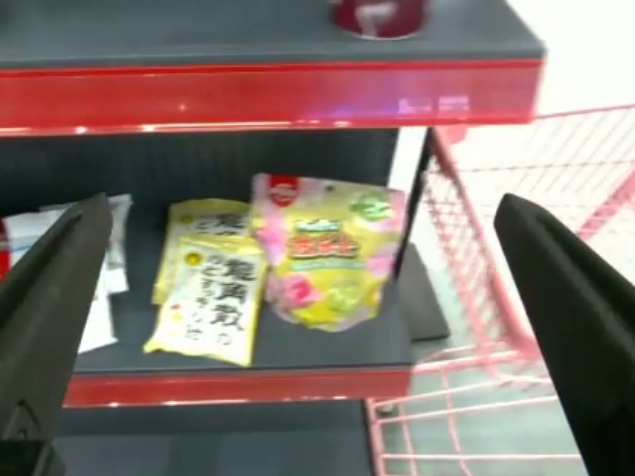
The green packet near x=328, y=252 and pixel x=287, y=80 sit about 0.30 m from each other.
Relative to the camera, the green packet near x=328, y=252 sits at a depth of 0.58 m.
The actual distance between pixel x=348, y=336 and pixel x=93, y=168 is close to 0.44 m.
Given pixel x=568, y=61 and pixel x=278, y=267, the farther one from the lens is pixel x=568, y=61.
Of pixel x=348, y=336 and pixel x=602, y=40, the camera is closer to pixel x=348, y=336.
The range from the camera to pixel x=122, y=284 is 0.65 m.
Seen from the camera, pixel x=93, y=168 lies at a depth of 0.71 m.
